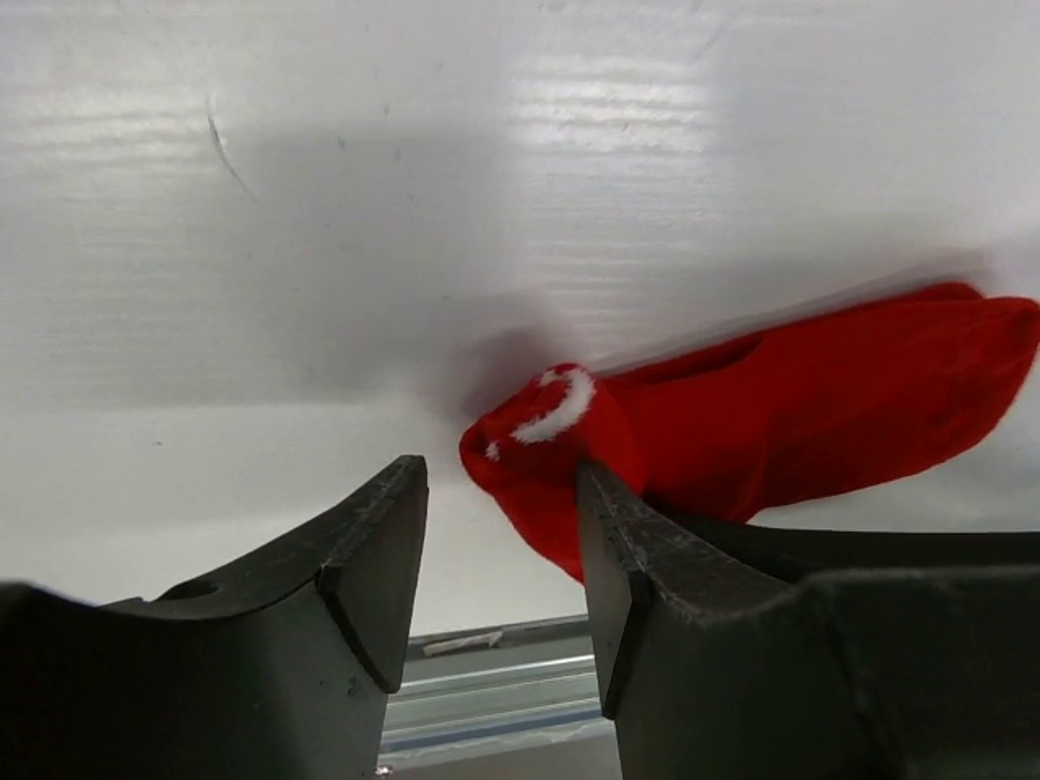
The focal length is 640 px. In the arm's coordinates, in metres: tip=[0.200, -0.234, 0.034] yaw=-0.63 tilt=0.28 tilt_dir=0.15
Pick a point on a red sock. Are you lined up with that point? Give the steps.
Red sock: at (862, 397)
Where the gripper would land: (490, 430)
Error right in the picture: about 0.115 m
Error up in the picture: about -0.015 m (as if seen from straight overhead; perspective puts the point's pixel above the landing spot)
Picture right, in the arm's axes = (cos(yaw), sin(yaw)) = (cos(-0.63), sin(-0.63)) = (0.808, -0.589)
Picture up, in the arm's axes = (-sin(yaw), cos(yaw)) = (0.589, 0.808)
Move = error right * picture right + error up * picture up = 0.115 * (0.808, -0.589) + (-0.015) * (0.589, 0.808) = (0.084, -0.080) m
Target = tip + move = (0.200, -0.234) + (0.084, -0.080) = (0.284, -0.314) m
Length of the move = sqrt(0.084^2 + (-0.080)^2) = 0.116 m
Lined up (within 0.02 m)? 0.116 >= 0.02, so no
